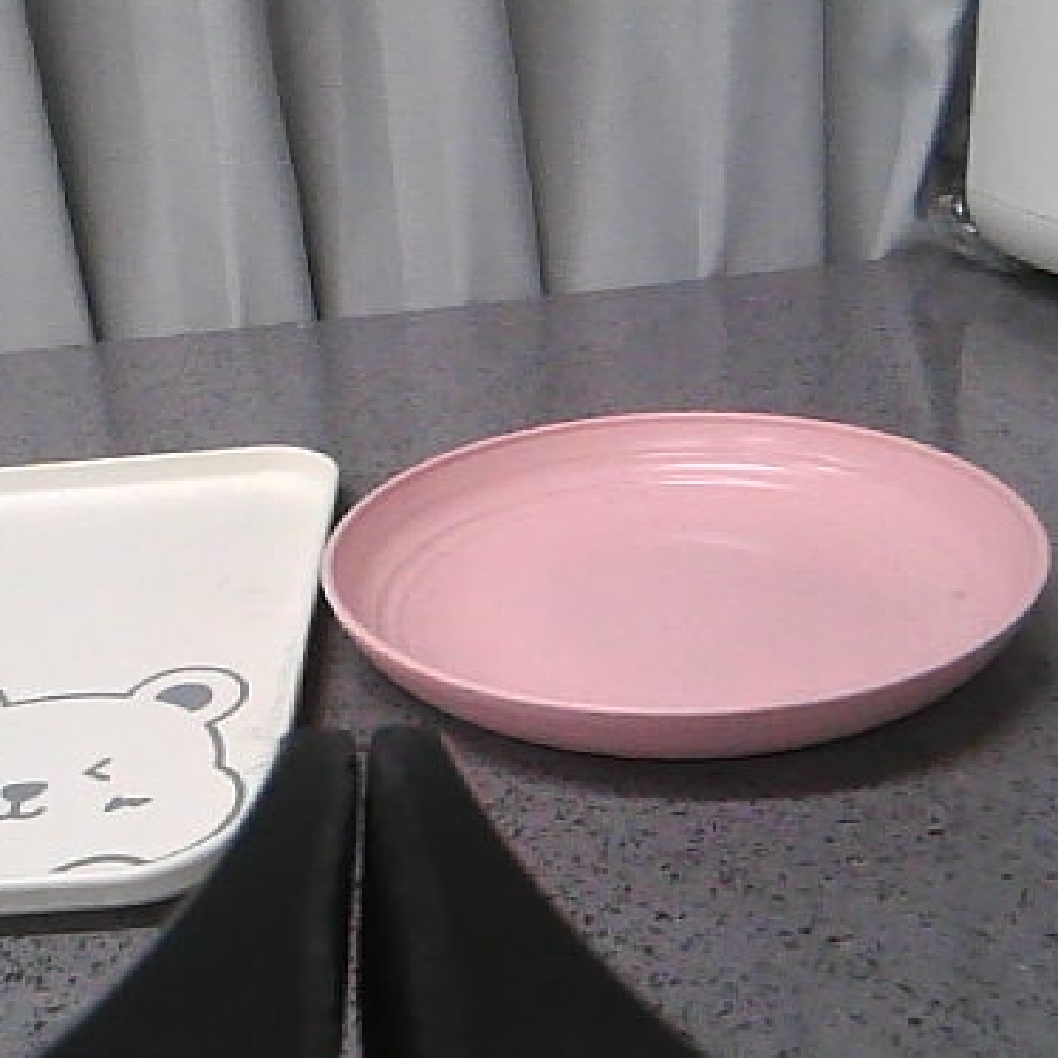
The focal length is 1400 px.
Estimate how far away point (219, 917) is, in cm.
8.4
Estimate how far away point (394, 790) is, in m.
0.102
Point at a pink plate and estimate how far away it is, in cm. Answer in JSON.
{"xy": [643, 584], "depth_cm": 42.3}
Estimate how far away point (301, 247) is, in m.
0.784
